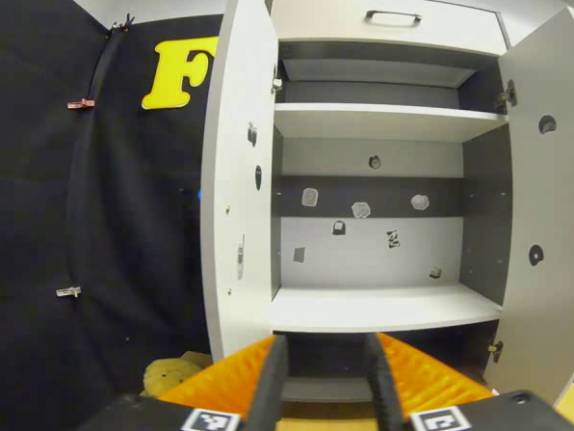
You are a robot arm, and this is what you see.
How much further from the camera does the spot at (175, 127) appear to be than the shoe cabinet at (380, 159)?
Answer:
It's 13.7 cm deeper.
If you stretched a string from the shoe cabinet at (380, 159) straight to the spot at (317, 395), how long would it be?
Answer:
Straight line: 67.6 cm.
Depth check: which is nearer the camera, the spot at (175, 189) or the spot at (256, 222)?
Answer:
The spot at (256, 222) sits closer.
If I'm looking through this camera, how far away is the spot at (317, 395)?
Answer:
The depth is 54.6 cm.
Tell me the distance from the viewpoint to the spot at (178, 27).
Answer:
The depth is 92.6 cm.
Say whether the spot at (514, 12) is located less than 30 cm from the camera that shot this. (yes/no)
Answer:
no
